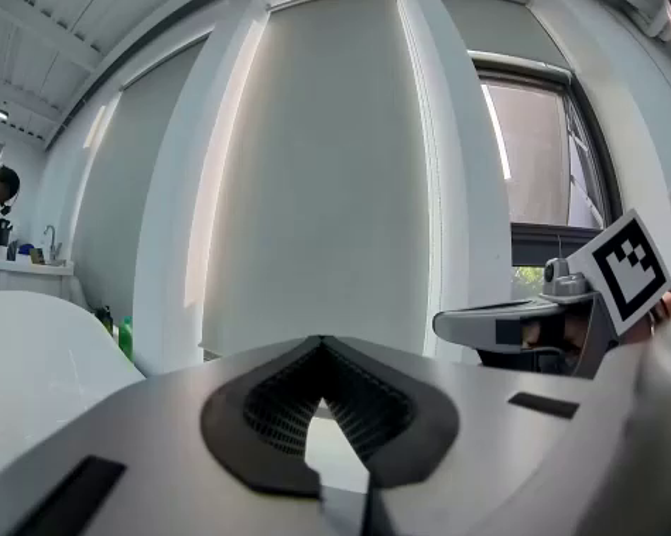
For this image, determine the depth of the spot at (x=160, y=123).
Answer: The camera is 91.4 cm from the spot at (x=160, y=123).
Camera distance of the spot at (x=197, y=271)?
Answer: Roughly 69.4 cm.
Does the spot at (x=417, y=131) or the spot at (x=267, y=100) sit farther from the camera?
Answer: The spot at (x=267, y=100) is farther.
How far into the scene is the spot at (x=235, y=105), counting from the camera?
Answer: I'd estimate 71.7 cm.
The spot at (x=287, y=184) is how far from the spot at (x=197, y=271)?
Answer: It's about 46.2 cm.
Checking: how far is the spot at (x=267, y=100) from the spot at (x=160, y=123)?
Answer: Roughly 90.3 cm in a straight line.
